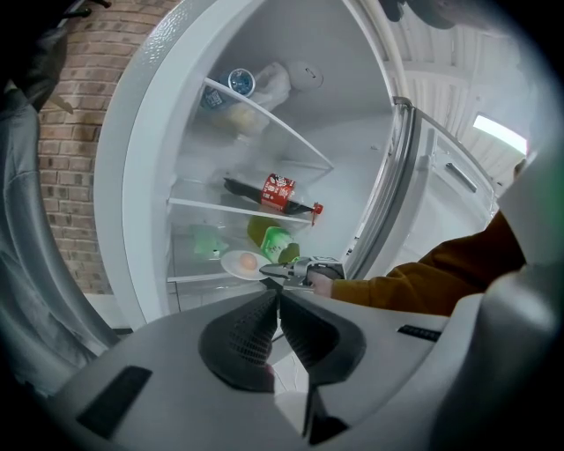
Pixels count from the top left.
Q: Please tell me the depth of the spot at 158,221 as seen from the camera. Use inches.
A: About 6.1in from the camera.
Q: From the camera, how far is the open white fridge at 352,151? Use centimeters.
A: I'd say 35.6cm.
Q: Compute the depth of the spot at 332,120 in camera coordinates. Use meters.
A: About 0.401m from the camera.
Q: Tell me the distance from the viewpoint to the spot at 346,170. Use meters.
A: Close to 0.373m.
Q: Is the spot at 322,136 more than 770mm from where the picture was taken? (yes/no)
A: No.
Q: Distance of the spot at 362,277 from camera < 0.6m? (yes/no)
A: Yes.
